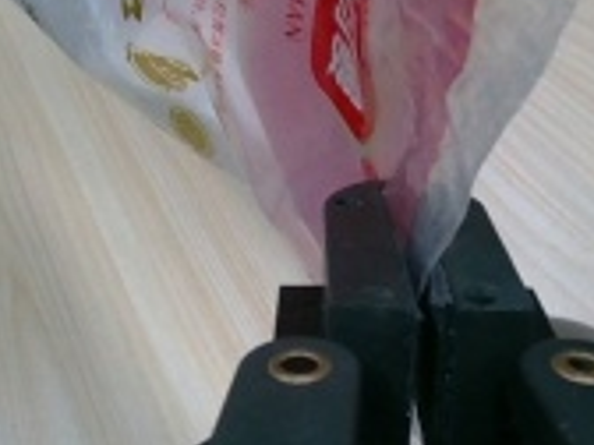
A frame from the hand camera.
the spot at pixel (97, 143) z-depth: 37 centimetres
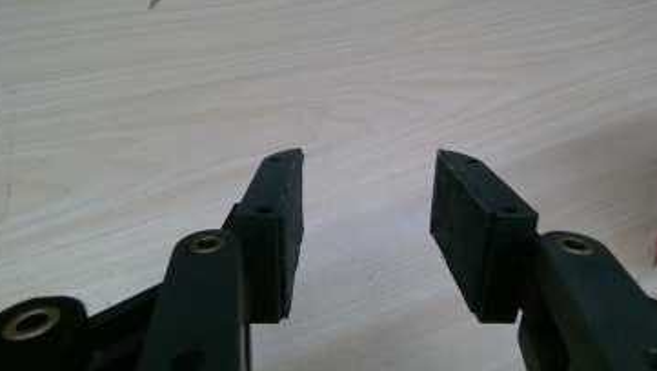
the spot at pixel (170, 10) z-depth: 26 centimetres
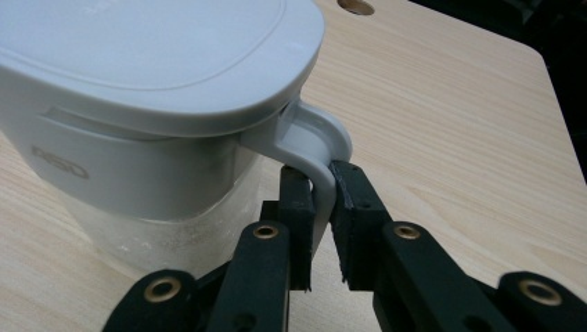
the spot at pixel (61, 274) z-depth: 13 centimetres
